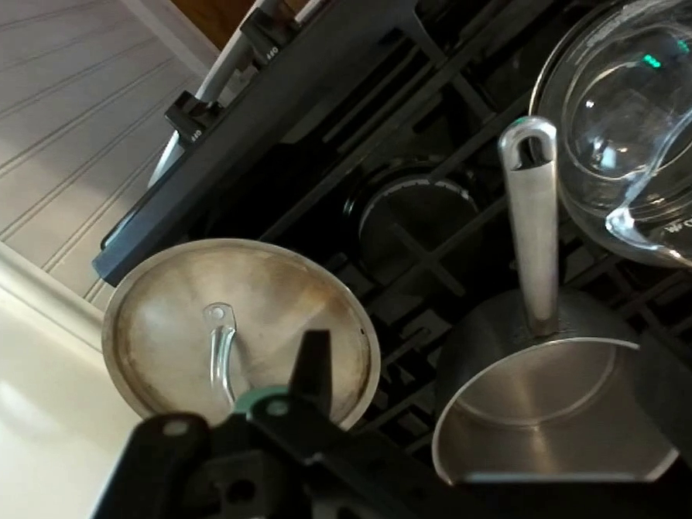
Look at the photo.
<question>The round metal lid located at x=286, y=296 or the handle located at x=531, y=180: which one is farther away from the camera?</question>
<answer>It would be the round metal lid.</answer>
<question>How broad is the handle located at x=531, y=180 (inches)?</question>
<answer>Best guess: 1.0 in.</answer>
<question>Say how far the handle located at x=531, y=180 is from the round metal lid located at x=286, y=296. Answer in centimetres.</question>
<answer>Close to 17.3 cm.</answer>
